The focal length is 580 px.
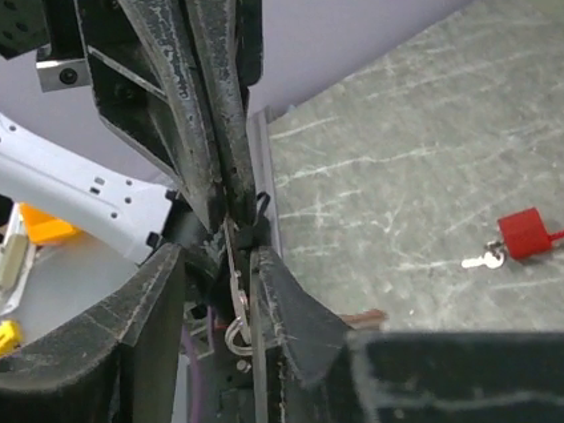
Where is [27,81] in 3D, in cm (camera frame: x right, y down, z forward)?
(-33.2, -16.9, 72.1)

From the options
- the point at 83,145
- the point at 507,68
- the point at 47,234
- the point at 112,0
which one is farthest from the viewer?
the point at 47,234

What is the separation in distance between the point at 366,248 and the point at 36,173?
313 millimetres

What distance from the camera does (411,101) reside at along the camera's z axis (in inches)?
25.69

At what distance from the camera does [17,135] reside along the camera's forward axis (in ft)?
1.561

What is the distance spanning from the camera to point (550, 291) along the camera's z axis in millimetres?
449

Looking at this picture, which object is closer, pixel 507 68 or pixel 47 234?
pixel 507 68

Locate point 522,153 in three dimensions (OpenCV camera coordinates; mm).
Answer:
(214, -53, 532)

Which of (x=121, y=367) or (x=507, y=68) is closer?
(x=121, y=367)

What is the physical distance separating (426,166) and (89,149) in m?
0.478

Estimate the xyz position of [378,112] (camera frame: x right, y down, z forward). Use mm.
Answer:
(110, -115, 673)

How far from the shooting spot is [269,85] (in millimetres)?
777

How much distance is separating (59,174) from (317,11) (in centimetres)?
38.7

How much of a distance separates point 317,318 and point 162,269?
44 millimetres

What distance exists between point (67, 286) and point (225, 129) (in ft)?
2.554

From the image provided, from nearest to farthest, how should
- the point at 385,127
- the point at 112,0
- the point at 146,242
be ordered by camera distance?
the point at 112,0 → the point at 146,242 → the point at 385,127

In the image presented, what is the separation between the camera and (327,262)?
0.589 m

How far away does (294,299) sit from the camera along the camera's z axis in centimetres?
10.4

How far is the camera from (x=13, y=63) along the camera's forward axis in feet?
2.294

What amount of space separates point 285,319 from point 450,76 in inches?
23.53

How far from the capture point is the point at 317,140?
708mm

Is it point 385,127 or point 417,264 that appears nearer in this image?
point 417,264

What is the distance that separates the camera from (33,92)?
0.733 metres
